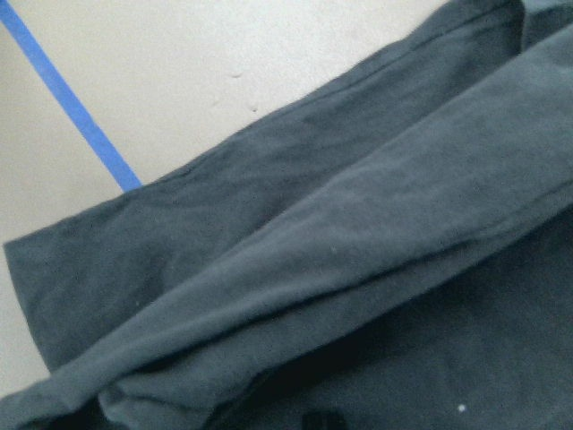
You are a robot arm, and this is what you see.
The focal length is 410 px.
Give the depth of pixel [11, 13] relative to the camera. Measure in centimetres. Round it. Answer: ~24 centimetres.
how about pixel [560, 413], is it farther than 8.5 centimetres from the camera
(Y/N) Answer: Y.
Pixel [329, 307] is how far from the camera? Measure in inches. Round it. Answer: ~5 inches.
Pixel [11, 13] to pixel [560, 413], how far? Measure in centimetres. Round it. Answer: ~33 centimetres.
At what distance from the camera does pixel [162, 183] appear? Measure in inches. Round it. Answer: ~8 inches.
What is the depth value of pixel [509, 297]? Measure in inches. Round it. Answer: ~6 inches.
